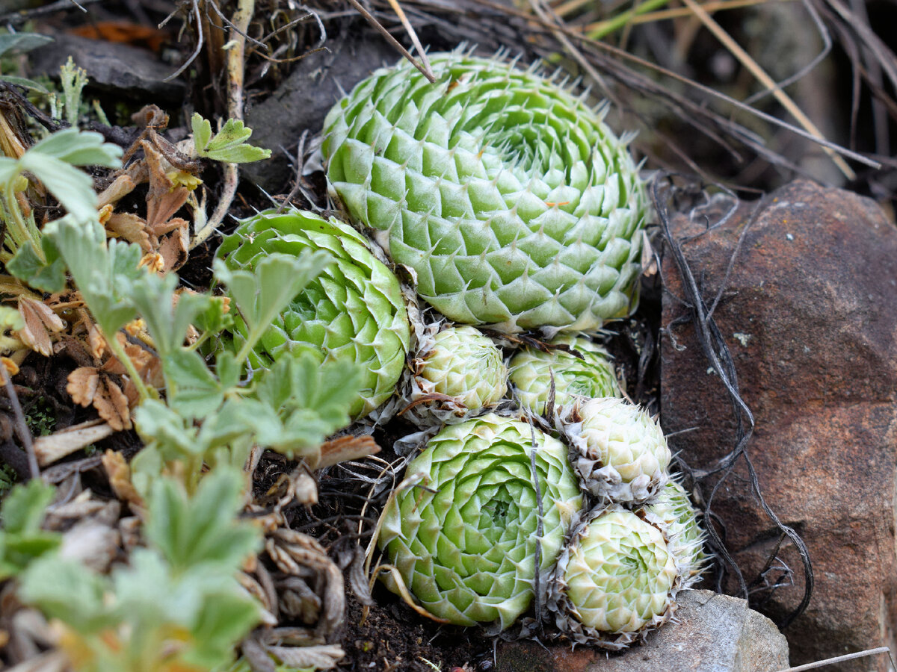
Of the gray stone near (x=109, y=66) and the tangled black stem near (x=741, y=407), the more distant from the viewpoint is the gray stone.
Of pixel (x=816, y=499) and pixel (x=76, y=356), the more distant from the viewpoint is pixel (x=816, y=499).
Relative to the camera, the small pale succulent rosette near (x=480, y=520) sits at a depth of 0.207 metres.
